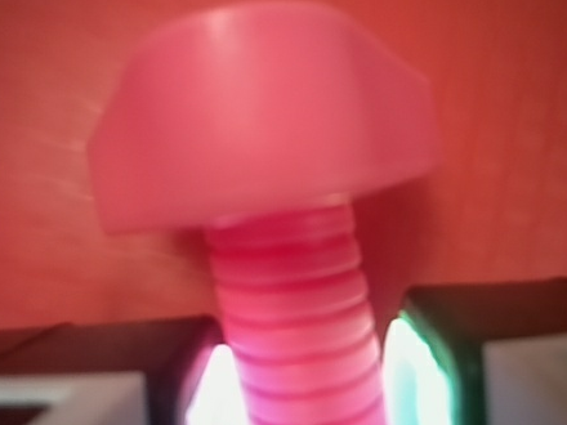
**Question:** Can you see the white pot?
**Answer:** no

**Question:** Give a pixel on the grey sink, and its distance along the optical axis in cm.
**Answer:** grey sink not visible

